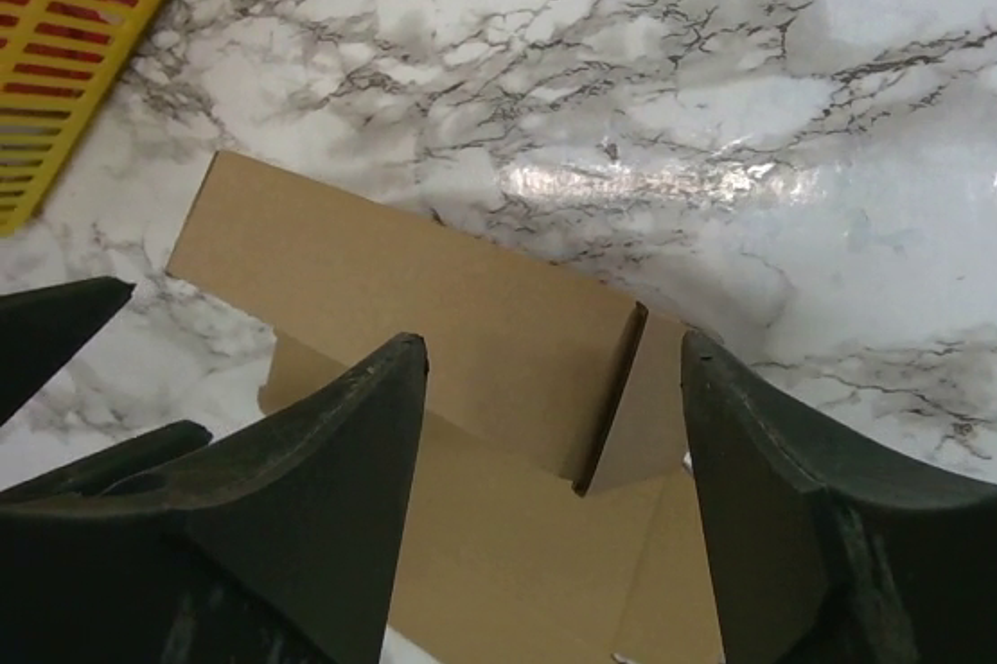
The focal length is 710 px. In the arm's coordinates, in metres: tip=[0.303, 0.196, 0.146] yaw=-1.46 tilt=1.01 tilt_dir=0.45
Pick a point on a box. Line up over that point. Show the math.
Box: pixel (552, 557)
Spot straight below the gripper: (619, 337)
Gap right in the picture ≈ -0.077 m
Gap up in the picture ≈ -0.100 m
Picture right, in the arm's axes = (cos(yaw), sin(yaw)) = (cos(-1.46), sin(-1.46)) = (0.111, -0.994)
Picture up, in the arm's axes = (-sin(yaw), cos(yaw)) = (0.994, 0.111)
Move = gap right × picture right + gap up × picture up = -0.077 × (0.111, -0.994) + (-0.100) × (0.994, 0.111) = (-0.108, 0.065) m
Goal = tip + move = (0.303, 0.196) + (-0.108, 0.065) = (0.195, 0.261) m
Distance to move = √((-0.108)² + 0.065²) = 0.126 m
Already lined up (within 0.02 m)? 0.126 ≥ 0.02, so no
